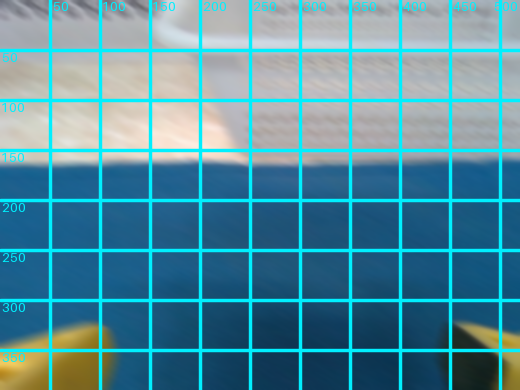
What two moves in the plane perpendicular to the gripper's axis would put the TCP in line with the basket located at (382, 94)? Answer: right 63mm, then up 47mm
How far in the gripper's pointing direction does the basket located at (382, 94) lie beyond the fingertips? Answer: about 146mm
